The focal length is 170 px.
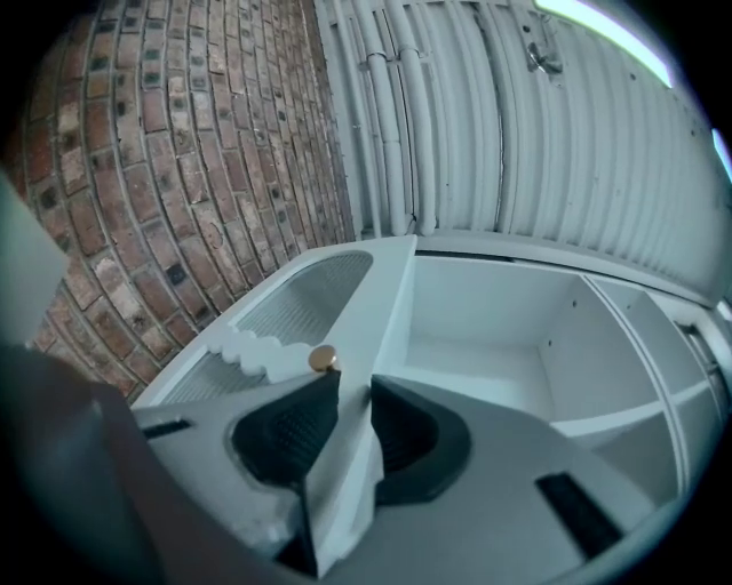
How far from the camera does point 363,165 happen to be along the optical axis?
103.9 centimetres

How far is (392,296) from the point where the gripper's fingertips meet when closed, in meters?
0.086

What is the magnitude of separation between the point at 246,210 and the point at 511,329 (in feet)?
2.470

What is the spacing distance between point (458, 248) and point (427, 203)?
0.417m

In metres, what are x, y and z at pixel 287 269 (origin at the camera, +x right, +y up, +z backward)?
(-0.154, 0.045, -0.338)

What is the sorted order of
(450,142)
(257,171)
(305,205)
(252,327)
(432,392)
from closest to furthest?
(432,392) → (252,327) → (257,171) → (305,205) → (450,142)

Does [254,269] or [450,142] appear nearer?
[254,269]

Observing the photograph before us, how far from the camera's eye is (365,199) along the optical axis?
1.169 metres

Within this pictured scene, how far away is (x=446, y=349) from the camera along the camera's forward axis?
1.368 feet

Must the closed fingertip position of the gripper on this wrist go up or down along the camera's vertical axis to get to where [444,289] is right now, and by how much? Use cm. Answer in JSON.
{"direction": "up", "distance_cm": 5.5}

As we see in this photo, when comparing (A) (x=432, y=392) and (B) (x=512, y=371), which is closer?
(A) (x=432, y=392)

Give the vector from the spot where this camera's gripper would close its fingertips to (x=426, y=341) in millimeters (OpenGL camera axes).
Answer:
(181, -85, -340)

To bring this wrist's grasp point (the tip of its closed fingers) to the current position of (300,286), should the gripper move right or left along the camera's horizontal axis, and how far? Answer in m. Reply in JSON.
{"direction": "left", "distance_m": 0.108}

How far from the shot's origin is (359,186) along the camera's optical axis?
105.4 centimetres

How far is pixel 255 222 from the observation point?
425 millimetres

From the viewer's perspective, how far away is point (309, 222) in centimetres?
64.1

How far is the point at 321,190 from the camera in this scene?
68.2 centimetres

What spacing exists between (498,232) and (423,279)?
3.739 ft

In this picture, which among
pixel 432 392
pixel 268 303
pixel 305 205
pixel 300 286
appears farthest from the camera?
pixel 305 205

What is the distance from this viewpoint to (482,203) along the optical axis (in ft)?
3.186

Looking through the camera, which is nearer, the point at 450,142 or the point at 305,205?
the point at 305,205

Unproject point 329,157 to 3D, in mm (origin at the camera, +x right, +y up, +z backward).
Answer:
(-153, 631, -689)

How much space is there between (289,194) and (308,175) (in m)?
0.144

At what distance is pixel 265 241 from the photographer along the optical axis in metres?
0.470

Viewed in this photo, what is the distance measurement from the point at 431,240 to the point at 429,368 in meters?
0.890

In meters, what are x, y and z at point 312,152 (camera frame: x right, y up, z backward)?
(-0.203, 0.566, -0.582)

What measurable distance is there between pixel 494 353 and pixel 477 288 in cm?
20.1
